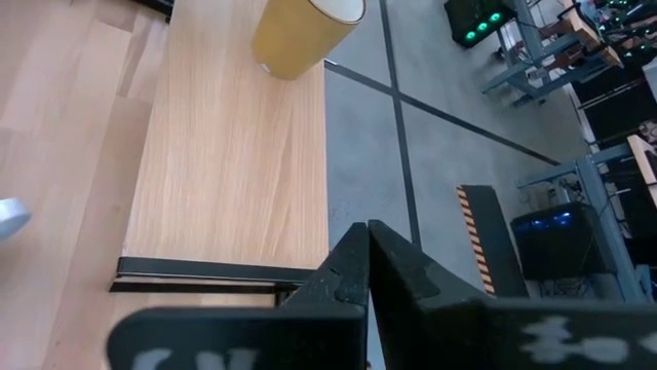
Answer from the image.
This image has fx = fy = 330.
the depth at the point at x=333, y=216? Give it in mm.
1635mm or so.
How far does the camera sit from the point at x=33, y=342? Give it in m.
I'd say 0.322m.
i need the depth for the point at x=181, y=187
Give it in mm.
Somewhere near 304mm.
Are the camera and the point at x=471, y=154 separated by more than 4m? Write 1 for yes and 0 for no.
0
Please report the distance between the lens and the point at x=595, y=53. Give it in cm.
269.8cm, roughly.
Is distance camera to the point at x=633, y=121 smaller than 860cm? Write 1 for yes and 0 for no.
1
